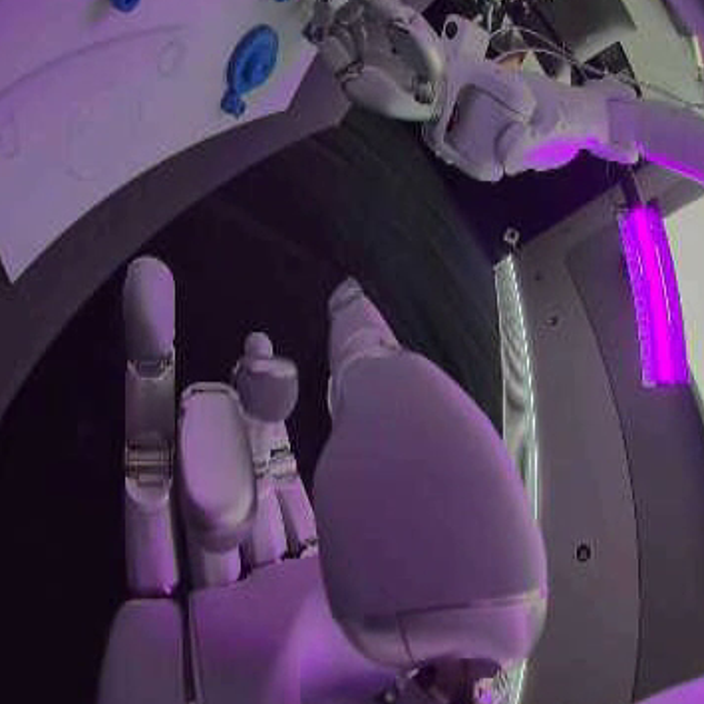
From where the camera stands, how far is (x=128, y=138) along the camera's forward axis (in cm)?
13.6

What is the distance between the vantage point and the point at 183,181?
0.268m

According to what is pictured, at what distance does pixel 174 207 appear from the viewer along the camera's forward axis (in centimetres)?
27.8

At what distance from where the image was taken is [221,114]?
0.747 ft

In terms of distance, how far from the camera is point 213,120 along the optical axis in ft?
0.731

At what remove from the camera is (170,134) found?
17.8 cm

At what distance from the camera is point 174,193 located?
26.2cm
